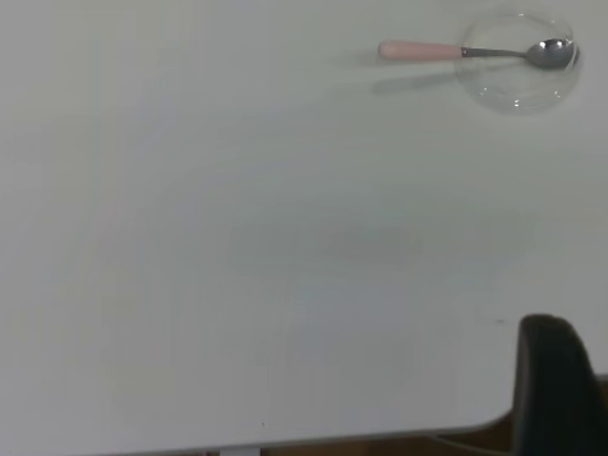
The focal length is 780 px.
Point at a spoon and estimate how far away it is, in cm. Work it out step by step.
Location: (552, 54)
Edge pixels: (378, 53), (575, 53)
Size in pixels = 575 - 378 = 197 px
Real size: about 14.0 cm
Depth = focal length * real size / size in pixels = 780 * 14.0 / 197 = 55.4 cm
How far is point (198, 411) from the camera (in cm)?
45.9
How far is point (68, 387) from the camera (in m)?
0.465
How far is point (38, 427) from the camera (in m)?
0.456
